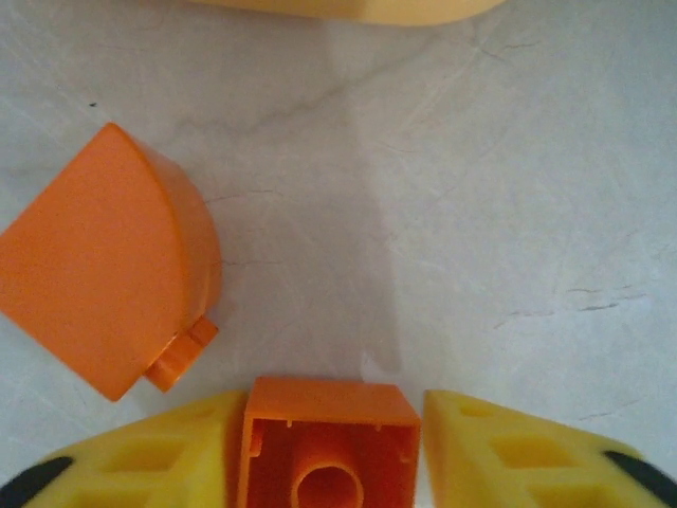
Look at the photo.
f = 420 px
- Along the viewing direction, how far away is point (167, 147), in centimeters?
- Point (167, 147) sits about 9.1 centimeters away.
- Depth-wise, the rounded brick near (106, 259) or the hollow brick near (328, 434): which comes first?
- The rounded brick, I think.
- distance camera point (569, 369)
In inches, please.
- It's 4.0 inches away.
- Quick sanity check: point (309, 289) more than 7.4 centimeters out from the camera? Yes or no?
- Yes
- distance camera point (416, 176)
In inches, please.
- It's about 3.8 inches away.
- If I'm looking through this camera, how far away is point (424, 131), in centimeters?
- I'd estimate 9.6 centimeters.
